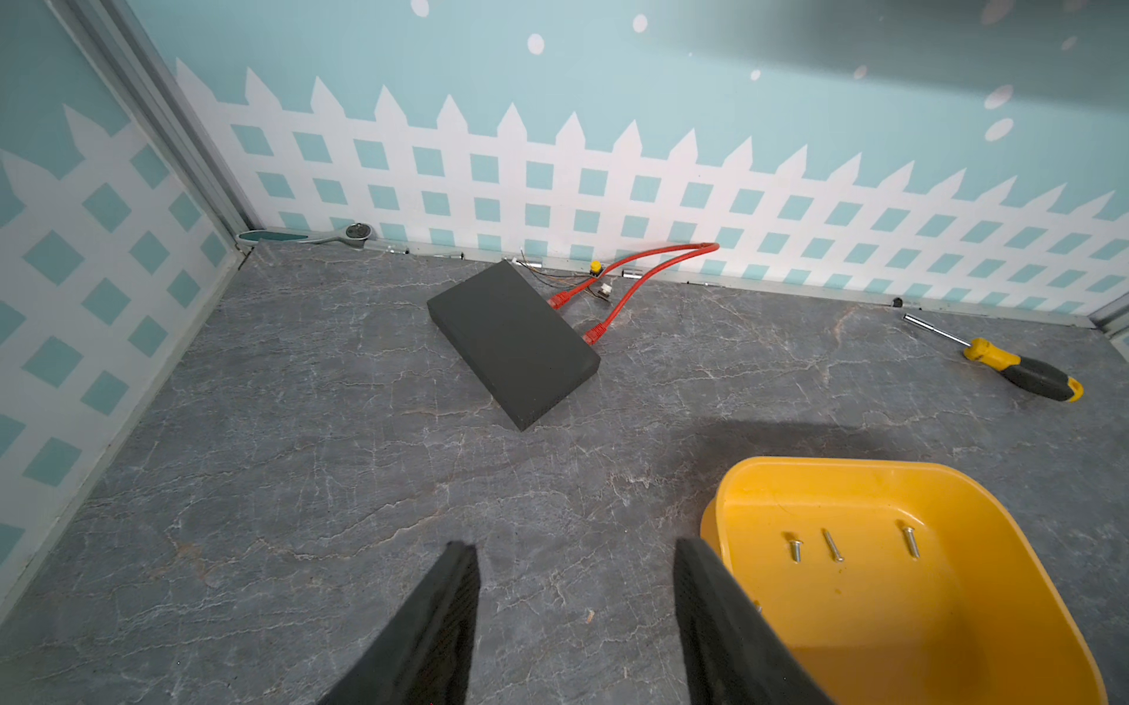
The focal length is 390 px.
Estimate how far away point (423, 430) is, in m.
0.354
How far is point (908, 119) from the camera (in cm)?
38.6
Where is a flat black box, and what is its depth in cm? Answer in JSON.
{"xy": [513, 342], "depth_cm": 38.5}
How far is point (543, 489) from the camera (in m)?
0.339
